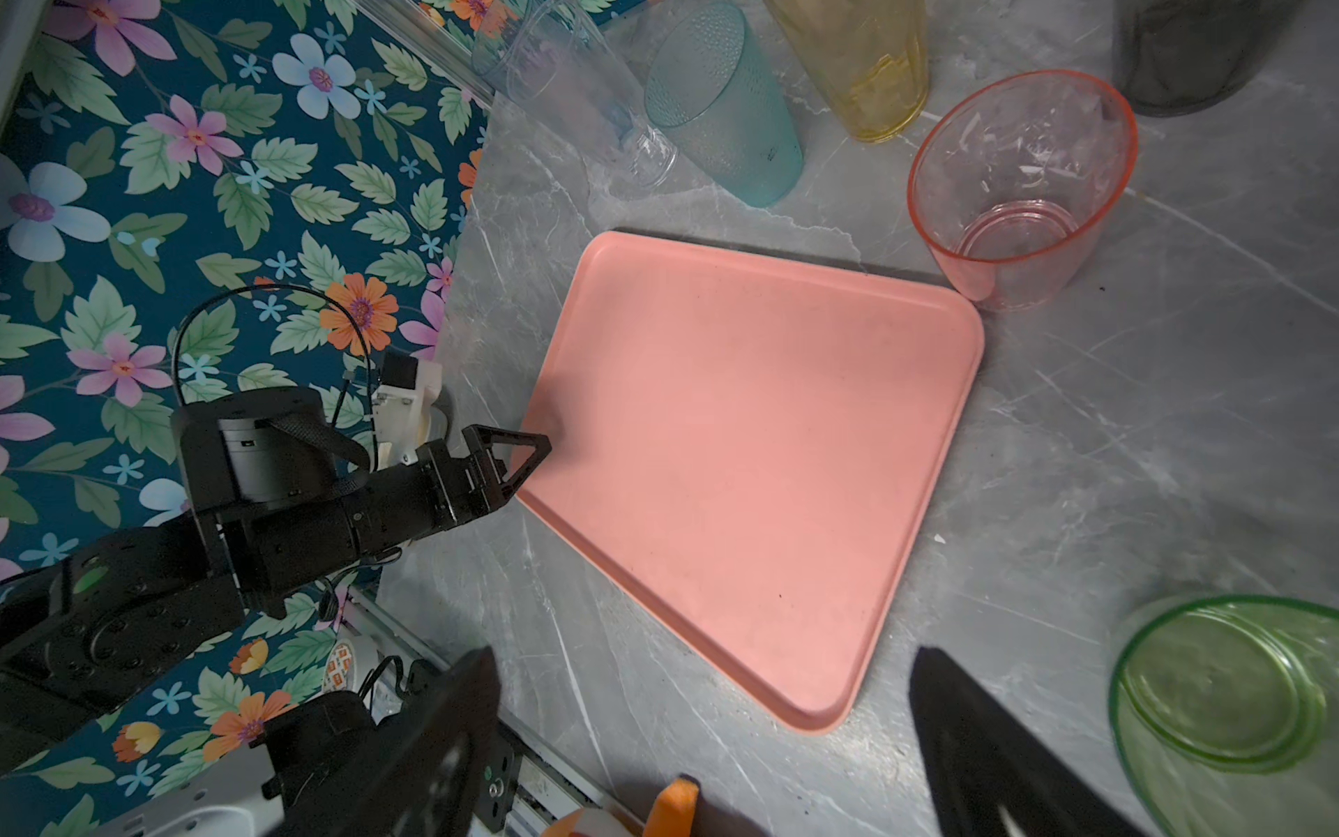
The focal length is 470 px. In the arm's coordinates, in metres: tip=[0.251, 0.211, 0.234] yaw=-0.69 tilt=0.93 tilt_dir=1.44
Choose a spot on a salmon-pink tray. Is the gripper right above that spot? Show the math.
Salmon-pink tray: at (750, 390)
Going straight down, the gripper lands at: (917, 599)
Gap right in the image ≈ -0.099 m
Gap up in the image ≈ 0.134 m
Image right, in the arm's axes = (cos(yaw), sin(yaw)) = (cos(-0.69), sin(-0.69)) = (0.771, -0.637)
Image up, in the arm's axes = (-sin(yaw), cos(yaw)) = (0.637, 0.771)
Move = gap right * image right + gap up * image up = -0.099 * (0.771, -0.637) + 0.134 * (0.637, 0.771) = (0.009, 0.166) m
Goal = tip + move = (0.251, 0.211) + (0.009, 0.166) = (0.260, 0.377) m
Distance to move = sqrt(0.009^2 + 0.166^2) = 0.166 m
Lined up (within 0.02 m)? 0.166 >= 0.02, so no
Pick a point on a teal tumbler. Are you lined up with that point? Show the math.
Teal tumbler: at (713, 94)
Going straight down, the gripper lands at: (917, 599)
Gap right in the image ≈ -0.055 m
Gap up in the image ≈ 0.265 m
Image right, in the arm's axes = (cos(yaw), sin(yaw)) = (cos(-0.69), sin(-0.69)) = (0.771, -0.637)
Image up, in the arm's axes = (-sin(yaw), cos(yaw)) = (0.637, 0.771)
Move = gap right * image right + gap up * image up = -0.055 * (0.771, -0.637) + 0.265 * (0.637, 0.771) = (0.126, 0.239) m
Goal = tip + move = (0.251, 0.211) + (0.126, 0.239) = (0.377, 0.450) m
Distance to move = sqrt(0.126^2 + 0.239^2) = 0.270 m
Lined up (within 0.02 m)? 0.270 >= 0.02, so no
